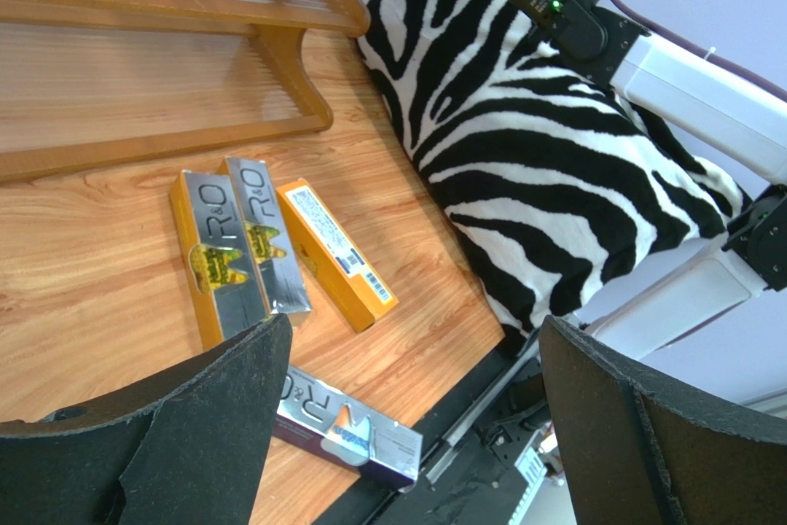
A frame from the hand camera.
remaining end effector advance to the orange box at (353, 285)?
Looks like 23.8 cm.
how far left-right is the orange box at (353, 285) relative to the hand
It's 7.1 cm to the left.
